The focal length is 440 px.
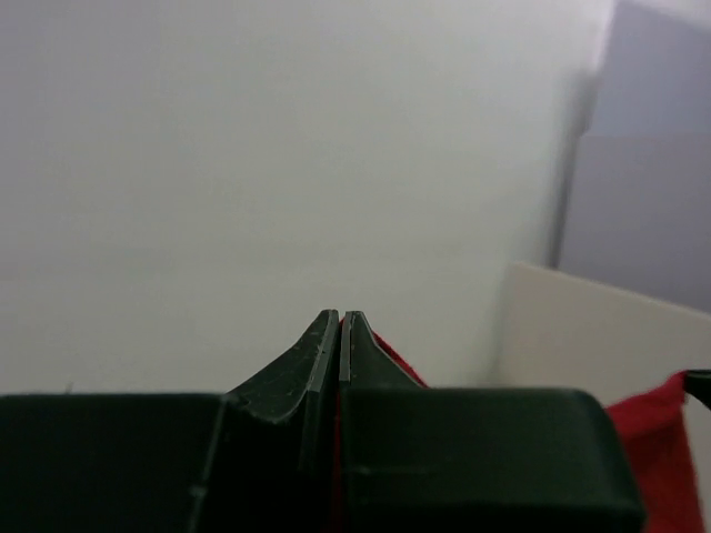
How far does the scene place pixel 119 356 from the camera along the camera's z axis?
2.300 ft

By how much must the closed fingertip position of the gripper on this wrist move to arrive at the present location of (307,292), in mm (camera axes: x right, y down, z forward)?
(-86, 36, 674)

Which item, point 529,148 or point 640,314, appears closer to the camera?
point 640,314

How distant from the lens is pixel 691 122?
3.465 feet

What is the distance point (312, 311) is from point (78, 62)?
1.737 ft

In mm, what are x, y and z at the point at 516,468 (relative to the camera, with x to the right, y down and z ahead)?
(11, 14, 30)

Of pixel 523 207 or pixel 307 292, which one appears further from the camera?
pixel 523 207

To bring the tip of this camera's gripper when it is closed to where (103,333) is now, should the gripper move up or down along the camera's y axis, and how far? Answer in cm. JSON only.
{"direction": "down", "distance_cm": 9.3}

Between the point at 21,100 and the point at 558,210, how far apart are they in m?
1.077

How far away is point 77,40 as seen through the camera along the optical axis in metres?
0.571

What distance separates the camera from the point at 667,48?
95.7cm

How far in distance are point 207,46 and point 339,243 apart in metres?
0.387

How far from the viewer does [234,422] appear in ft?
0.127

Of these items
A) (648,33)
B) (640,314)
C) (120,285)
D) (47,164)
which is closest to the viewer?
(47,164)

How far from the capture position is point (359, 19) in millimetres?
729

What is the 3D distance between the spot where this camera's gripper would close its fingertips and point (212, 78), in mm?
622

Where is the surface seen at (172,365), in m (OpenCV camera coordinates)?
(-0.316, 0.175, 0.745)

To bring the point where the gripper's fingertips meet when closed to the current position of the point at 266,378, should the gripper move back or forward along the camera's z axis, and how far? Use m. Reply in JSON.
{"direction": "back", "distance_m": 0.061}

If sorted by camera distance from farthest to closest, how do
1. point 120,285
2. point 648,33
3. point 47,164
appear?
point 648,33, point 120,285, point 47,164

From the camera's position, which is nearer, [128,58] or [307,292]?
[128,58]

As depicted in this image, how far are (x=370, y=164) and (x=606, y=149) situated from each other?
1.764 ft

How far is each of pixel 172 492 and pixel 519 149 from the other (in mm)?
1043

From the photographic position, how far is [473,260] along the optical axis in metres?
0.994

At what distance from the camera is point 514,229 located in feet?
3.366

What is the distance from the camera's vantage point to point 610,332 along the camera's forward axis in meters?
0.875

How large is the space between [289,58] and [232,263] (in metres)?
0.349

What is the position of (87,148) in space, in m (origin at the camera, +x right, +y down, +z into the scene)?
(-0.377, -0.163, 0.606)
